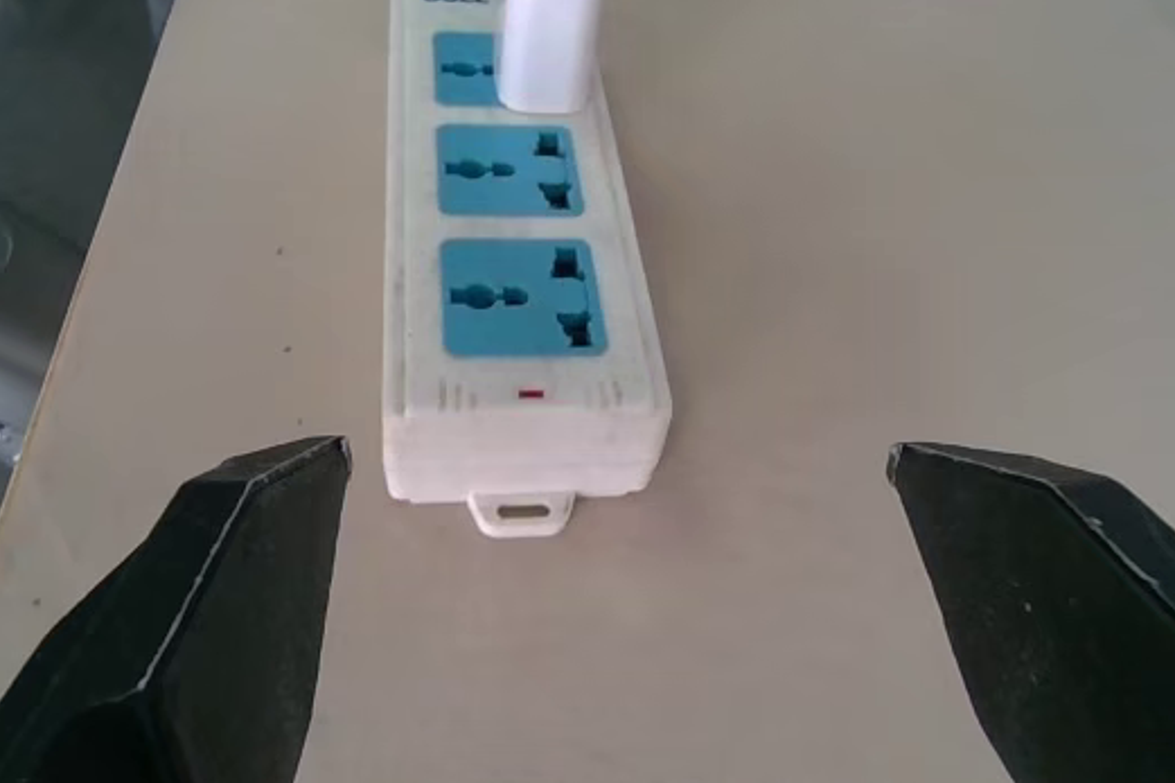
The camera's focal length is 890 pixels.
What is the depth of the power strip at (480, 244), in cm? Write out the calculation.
Actual size ≈ 5.5 cm
Edges: (386, 244), (634, 244)
Size in pixels = 634 - 386 = 248 px
Distance = focal length · actual size / size in pixels = 890 · 5.5 / 248 = 19.7 cm
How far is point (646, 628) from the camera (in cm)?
18.5
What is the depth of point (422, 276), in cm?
18.8
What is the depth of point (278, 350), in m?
0.21
